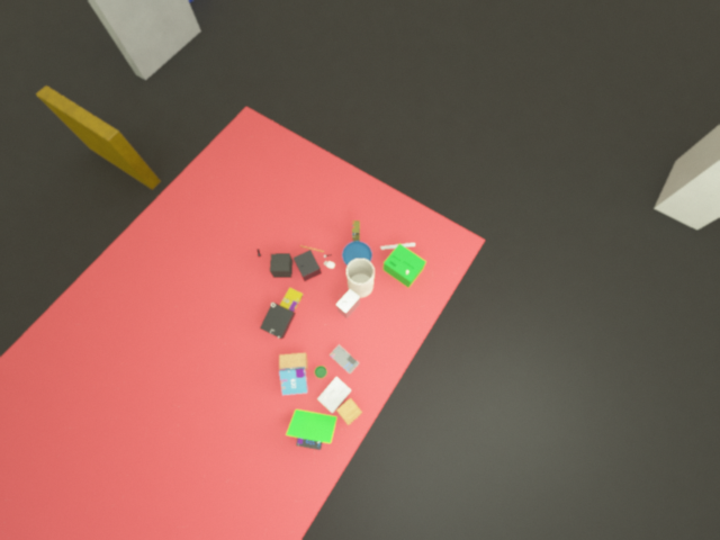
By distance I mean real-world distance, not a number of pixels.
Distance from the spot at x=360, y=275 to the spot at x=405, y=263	5.6 inches
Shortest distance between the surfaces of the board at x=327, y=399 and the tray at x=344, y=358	1.2 inches
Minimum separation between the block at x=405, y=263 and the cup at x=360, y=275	1.9 inches
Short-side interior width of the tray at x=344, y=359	1.3 inches
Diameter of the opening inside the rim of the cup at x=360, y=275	2.9 inches
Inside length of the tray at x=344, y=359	2.9 inches
